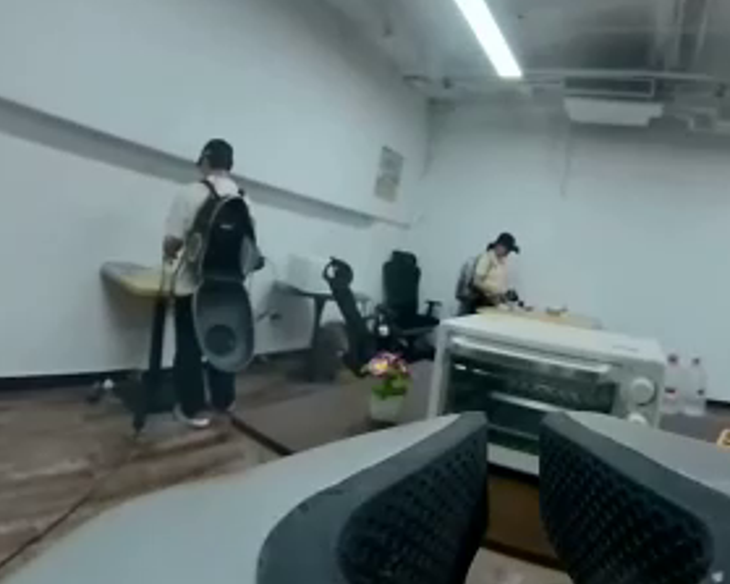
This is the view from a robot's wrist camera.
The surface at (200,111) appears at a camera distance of 2.64 meters.
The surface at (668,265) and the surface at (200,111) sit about 4.26 meters from each other.
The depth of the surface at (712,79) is 2.09 meters.
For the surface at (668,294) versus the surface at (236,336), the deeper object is the surface at (668,294).
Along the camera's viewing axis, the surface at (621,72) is 2.59 meters out.
